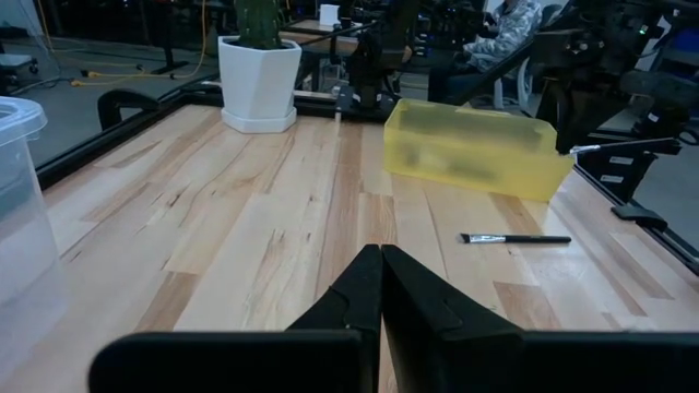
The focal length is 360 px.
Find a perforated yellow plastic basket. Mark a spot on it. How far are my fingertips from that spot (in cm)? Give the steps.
Where the fingertips would meet: at (384, 262), depth ≈ 11.0 cm
Perforated yellow plastic basket: at (484, 151), depth ≈ 48.4 cm
Forward = object depth − fingertip depth = 48.4 − 11.0 = 37.4 cm
Right of the fingertips ≈ 17.2 cm
Down from the fingertips ≈ -8.6 cm
Distance = √(forward² + right² + down²) = √(37.4² + 17.2² + (-8.6)²) = 42.1 cm
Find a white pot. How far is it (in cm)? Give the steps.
Position in the image: (258, 71)
Edge pixels: (259, 50), (259, 132)
Size in pixels = 132 − 50 = 82 px
Physical size ≈ 13.3 cm
Distance = focal length × physical size ÷ size in pixels = 360 × 13.3 ÷ 82 = 58.4 cm
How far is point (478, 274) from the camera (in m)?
0.345
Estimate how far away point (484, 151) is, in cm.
48.4
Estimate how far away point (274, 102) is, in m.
0.594
